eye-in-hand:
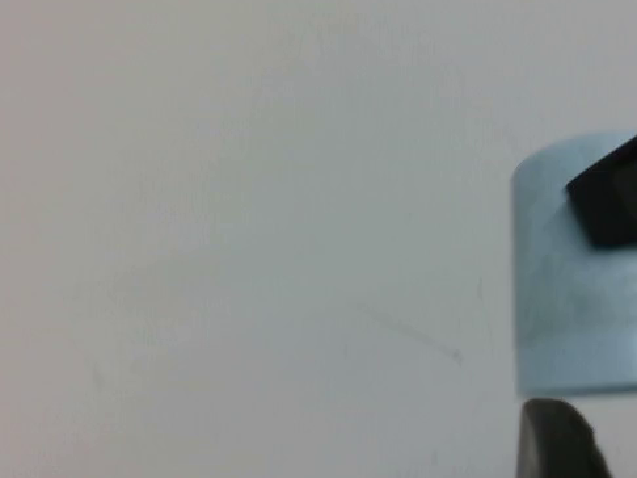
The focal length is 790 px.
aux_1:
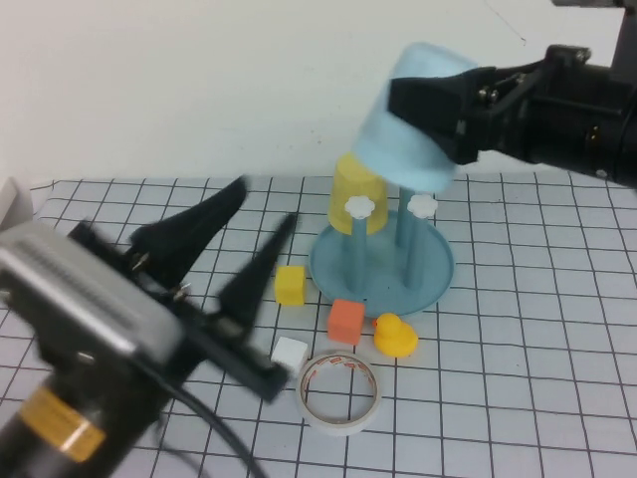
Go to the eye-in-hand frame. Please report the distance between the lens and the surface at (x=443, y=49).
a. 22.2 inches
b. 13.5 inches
a
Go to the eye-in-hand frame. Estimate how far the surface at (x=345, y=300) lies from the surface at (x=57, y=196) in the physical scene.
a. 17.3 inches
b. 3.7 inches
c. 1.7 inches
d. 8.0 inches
d
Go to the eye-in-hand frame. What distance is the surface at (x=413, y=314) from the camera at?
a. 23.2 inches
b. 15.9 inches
a
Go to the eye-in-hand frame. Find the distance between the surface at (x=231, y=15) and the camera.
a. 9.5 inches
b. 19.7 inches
b
